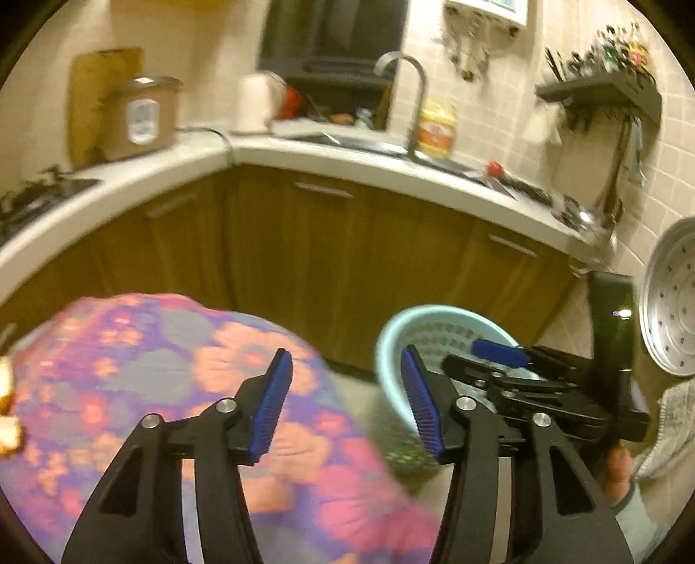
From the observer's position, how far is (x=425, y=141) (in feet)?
2.942

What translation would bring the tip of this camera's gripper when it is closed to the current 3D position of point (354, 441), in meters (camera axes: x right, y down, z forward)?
(0.006, 0.092, 0.063)

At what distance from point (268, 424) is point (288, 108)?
50.68 inches

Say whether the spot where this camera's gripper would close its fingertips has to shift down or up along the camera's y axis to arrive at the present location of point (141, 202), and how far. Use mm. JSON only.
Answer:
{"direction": "up", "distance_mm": 201}

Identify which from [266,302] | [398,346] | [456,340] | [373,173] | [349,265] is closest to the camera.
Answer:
[398,346]

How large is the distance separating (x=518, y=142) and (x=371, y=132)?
62.6 centimetres

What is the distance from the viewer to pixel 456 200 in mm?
550

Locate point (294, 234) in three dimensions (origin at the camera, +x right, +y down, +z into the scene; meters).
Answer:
(-0.152, -0.150, 0.737)

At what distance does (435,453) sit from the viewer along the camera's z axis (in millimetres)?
66

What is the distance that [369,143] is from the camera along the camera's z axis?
37.22 inches

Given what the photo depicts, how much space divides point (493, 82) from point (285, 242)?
1.052m

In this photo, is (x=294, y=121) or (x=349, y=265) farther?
(x=294, y=121)

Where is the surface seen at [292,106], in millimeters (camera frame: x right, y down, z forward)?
(-256, -837, 1009)

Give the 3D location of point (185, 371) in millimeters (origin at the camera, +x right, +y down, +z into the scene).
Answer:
(-154, 80, 211)

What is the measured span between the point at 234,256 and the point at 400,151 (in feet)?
2.320

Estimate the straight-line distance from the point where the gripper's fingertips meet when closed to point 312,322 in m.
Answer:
0.811

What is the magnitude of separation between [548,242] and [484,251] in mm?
180

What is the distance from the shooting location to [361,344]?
92.3cm

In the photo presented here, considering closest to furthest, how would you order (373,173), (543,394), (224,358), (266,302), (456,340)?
(543,394), (224,358), (456,340), (373,173), (266,302)

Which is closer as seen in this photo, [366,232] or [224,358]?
[224,358]

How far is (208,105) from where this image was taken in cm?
84.9

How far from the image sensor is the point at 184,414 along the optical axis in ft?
0.585

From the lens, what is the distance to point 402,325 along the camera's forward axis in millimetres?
393

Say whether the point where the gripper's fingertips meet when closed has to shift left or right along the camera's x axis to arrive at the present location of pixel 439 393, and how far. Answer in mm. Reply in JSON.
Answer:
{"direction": "right", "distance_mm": 32}

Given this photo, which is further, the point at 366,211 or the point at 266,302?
the point at 266,302

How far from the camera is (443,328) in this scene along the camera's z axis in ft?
1.488

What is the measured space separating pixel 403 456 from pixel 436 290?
0.474m
